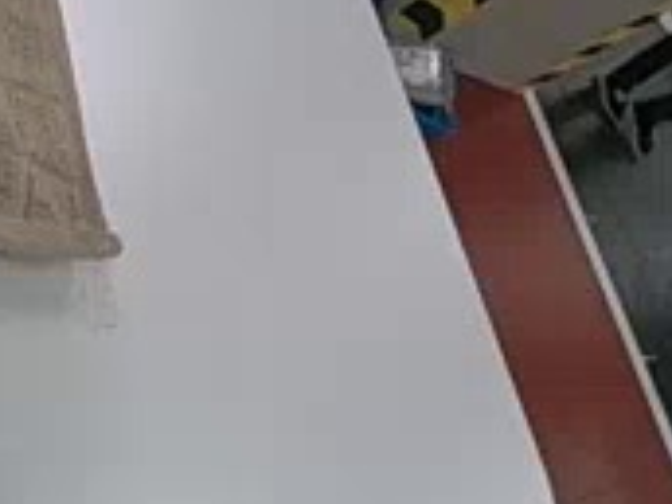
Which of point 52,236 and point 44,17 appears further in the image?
point 44,17

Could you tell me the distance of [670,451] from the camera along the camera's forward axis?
8.982ft

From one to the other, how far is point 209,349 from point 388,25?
225.6 cm

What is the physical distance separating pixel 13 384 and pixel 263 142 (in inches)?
7.39

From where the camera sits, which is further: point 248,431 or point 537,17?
point 537,17

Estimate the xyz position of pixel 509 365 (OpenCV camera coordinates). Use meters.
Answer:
(0.438, 0.284, 2.209)

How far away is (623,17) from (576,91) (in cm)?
101.8

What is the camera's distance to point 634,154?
3.936 metres

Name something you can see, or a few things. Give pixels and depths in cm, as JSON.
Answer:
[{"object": "white table", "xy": [283, 357], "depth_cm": 36.4}, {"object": "red floor strip", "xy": [529, 224], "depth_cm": 268.4}]

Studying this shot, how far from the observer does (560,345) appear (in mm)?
2465

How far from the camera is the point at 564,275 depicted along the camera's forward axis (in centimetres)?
272.4

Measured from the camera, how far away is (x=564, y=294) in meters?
2.652

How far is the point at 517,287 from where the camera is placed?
2427 mm

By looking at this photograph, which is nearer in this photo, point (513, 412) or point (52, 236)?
point (52, 236)

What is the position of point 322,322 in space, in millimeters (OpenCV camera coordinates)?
(-7, 31, 392)

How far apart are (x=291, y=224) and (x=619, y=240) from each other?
304.4 centimetres

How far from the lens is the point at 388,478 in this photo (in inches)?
15.15

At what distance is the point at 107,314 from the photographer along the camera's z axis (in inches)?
11.94
